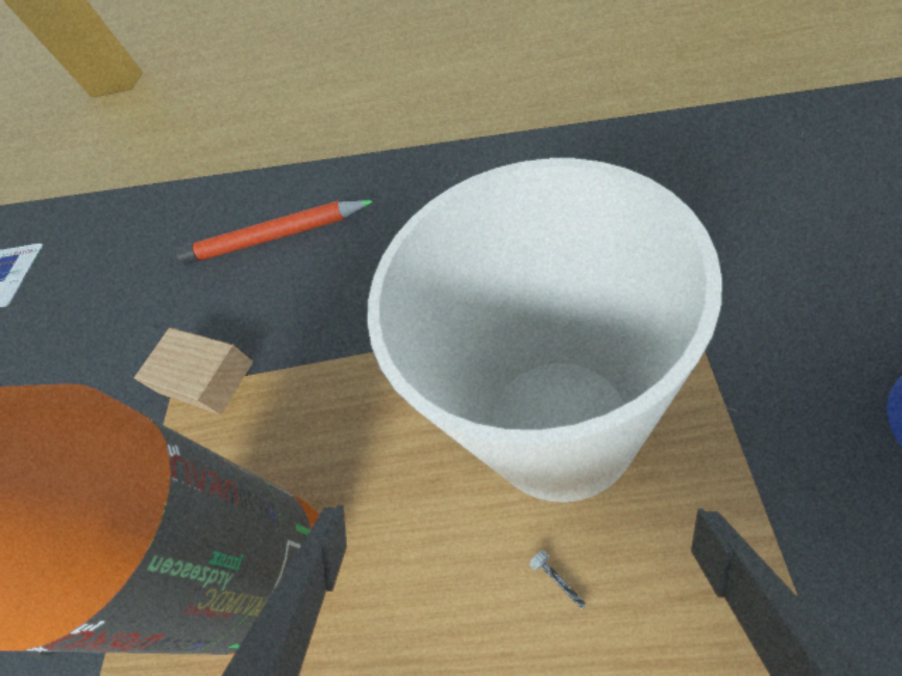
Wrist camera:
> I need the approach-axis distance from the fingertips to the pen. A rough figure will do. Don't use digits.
eighteen centimetres
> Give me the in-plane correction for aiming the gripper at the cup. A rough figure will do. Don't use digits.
right two centimetres; up four centimetres
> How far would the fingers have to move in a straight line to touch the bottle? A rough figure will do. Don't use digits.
nine centimetres
